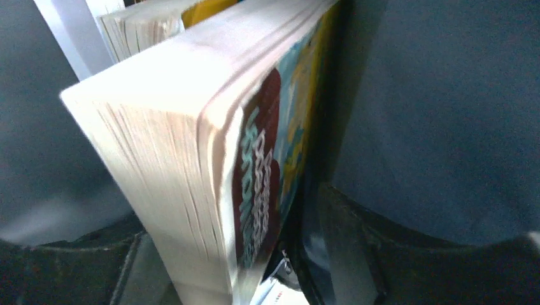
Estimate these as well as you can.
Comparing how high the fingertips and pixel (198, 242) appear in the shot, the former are higher.
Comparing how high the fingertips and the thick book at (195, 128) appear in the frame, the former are lower.
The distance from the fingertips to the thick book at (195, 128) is 4 inches.
